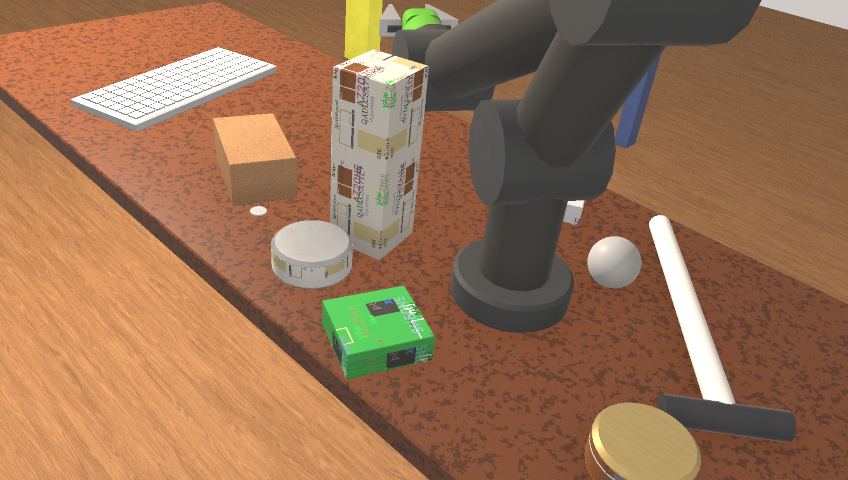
Tell me which of the keyboard @ [173, 88] and the box @ [376, 148] sits nearer to the lens.
Answer: box
what depth is the spot at pixel [698, 166] at
Use centimeters. Leave out the unit.
Answer: 252.4
Between the spot at pixel [40, 290] and the can @ [640, 445], which is at greater depth?
Answer: spot at pixel [40, 290]
What is the true 3D distance from the can @ [640, 445] to the box @ [376, 148]? Use centimeters. Leave out the unit.
Answer: 36.8
